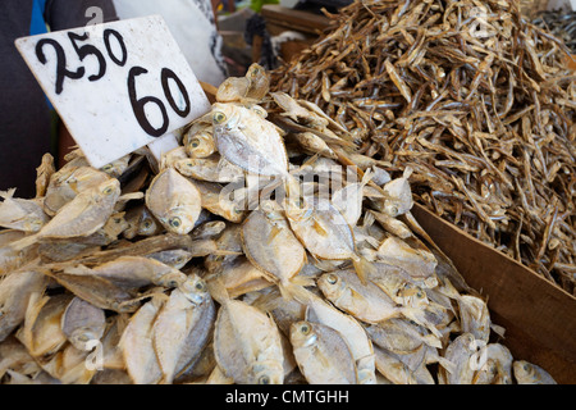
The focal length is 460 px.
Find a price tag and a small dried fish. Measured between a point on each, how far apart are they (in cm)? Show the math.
Price tag: at (115, 85), depth: about 39.2 cm
Small dried fish: at (78, 215), depth: about 34.3 cm
Offset across the image: about 11.1 cm
Depth offset = 39.2 - 34.3 = 4.9 cm
Distance = sqrt(offset across the image^2 + depth offset^2) = sqrt(11.1^2 + 4.9^2) = 12.1 cm
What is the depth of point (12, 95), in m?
0.553
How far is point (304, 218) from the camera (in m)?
0.374
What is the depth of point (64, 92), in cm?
36.2
